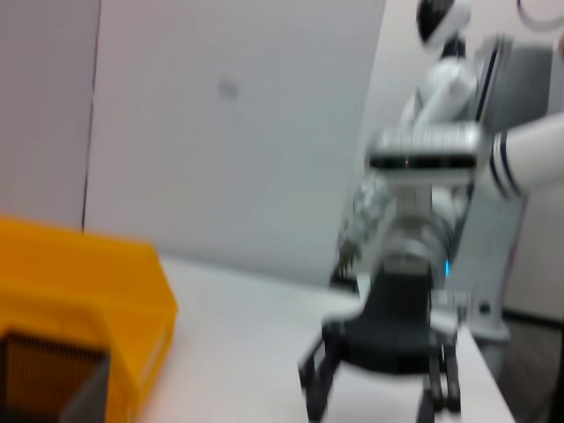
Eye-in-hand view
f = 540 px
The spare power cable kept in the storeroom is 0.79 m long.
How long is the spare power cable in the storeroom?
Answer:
The spare power cable is 0.79 m long.
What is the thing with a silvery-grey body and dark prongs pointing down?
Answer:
It looks like a gripper on the end of a robot arm.
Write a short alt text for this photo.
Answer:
A blurry view of robotic equipment over a white surface, with a bright yellow-orange container nearby.
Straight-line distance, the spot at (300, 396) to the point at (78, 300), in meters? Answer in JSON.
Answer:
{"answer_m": 0.25}
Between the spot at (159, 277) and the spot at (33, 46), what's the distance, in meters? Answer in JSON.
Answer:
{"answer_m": 0.33}
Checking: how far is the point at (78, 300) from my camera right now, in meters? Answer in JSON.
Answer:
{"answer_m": 0.39}
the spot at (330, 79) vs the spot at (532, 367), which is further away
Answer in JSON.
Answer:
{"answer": "spot at (532, 367)"}
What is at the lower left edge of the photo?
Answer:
A yellow-orange bin
